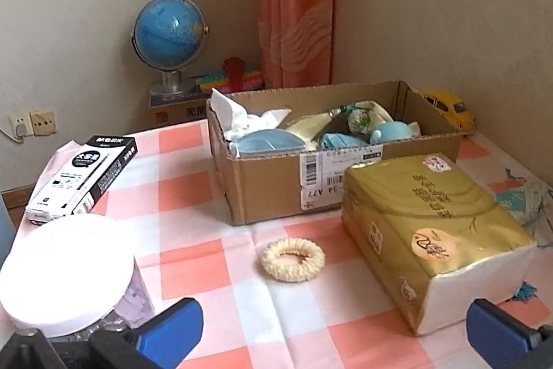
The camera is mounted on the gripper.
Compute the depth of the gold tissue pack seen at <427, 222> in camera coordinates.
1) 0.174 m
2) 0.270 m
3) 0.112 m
2
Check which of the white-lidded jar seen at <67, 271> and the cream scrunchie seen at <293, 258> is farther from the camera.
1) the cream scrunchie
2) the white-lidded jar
1
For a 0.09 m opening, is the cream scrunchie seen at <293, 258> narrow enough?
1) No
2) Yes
2
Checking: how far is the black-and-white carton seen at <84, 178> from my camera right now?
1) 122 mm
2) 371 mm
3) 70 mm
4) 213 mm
2
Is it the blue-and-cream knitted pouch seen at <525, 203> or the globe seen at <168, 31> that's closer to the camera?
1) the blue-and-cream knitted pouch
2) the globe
1
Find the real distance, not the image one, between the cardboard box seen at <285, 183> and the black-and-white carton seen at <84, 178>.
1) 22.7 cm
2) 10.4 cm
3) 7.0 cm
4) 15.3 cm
1
